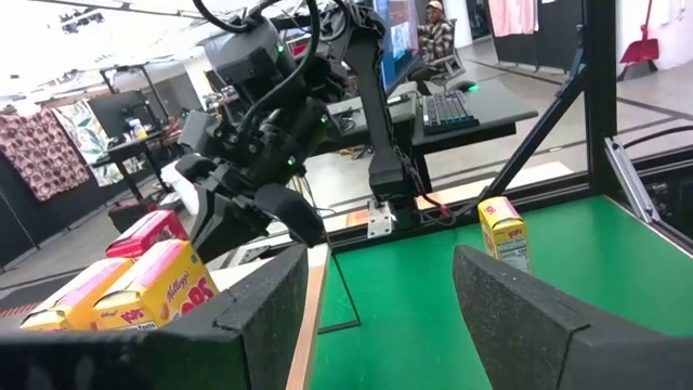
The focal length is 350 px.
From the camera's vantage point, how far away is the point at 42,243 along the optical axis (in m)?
4.399

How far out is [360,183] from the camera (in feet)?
10.197

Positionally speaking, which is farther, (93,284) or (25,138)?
(25,138)

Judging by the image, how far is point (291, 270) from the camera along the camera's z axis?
85 mm

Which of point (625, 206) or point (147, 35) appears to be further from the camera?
point (147, 35)

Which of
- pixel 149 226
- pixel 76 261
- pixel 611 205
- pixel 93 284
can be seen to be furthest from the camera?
pixel 76 261

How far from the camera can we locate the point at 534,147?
2.003ft

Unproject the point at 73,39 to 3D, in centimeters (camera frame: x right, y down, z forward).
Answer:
(-337.4, -193.7, 423.3)

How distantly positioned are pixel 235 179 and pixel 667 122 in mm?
3548

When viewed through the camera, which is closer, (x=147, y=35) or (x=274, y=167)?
(x=274, y=167)

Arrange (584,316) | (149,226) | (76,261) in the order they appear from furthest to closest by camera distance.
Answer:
(76,261), (149,226), (584,316)

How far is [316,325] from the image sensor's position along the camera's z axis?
341 mm

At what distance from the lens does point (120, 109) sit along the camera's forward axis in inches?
143.73

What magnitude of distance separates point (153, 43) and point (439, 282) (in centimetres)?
516.0

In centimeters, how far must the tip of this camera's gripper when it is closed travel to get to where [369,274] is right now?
52.9

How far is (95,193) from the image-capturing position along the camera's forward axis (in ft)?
15.998

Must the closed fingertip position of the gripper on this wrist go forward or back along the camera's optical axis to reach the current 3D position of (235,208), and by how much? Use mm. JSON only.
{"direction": "forward", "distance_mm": 203}

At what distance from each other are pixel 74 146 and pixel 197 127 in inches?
219.75

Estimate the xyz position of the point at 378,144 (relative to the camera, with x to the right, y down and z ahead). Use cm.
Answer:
(5.2, -9.6, 62.9)

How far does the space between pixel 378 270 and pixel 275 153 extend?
0.362 metres

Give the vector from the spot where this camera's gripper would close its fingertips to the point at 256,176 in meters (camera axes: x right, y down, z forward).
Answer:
(-0.096, -0.039, 0.212)

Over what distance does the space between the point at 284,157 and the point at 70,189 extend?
564.5 cm

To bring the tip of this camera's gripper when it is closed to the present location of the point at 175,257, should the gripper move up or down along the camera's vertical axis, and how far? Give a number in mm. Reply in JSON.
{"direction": "down", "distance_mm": 28}

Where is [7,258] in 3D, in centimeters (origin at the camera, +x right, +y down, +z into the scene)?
(-398.7, 69.9, 404.6)

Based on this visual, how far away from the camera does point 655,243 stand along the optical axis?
488 millimetres

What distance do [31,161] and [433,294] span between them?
218.07 inches

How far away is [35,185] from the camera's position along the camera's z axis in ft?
14.118
